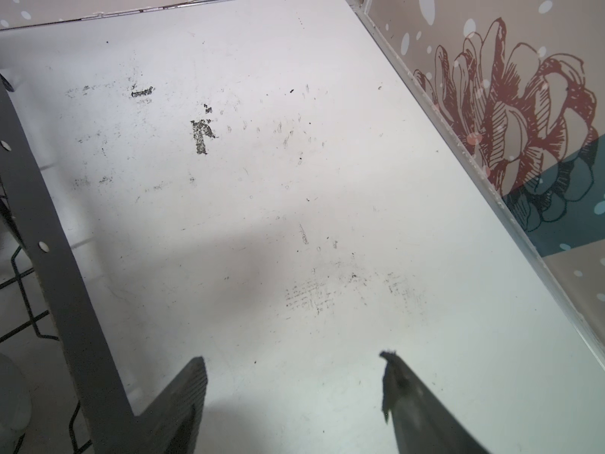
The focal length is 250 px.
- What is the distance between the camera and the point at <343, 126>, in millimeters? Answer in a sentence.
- The point at <343, 126> has a depth from the camera of 317 mm.
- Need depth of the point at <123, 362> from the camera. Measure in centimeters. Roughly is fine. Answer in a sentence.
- The depth of the point at <123, 362> is 20 cm.
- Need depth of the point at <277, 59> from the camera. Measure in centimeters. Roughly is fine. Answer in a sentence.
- The point at <277, 59> is at a depth of 35 cm.
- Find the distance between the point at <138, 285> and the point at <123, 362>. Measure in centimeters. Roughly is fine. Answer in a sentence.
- Going straight from the point at <138, 285> to the point at <123, 362> covers 6 cm.
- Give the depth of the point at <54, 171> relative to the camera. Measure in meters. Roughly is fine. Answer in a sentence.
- From the viewpoint of this photo, the point at <54, 171> is 0.25 m away.
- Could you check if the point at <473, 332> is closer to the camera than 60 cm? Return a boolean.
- true
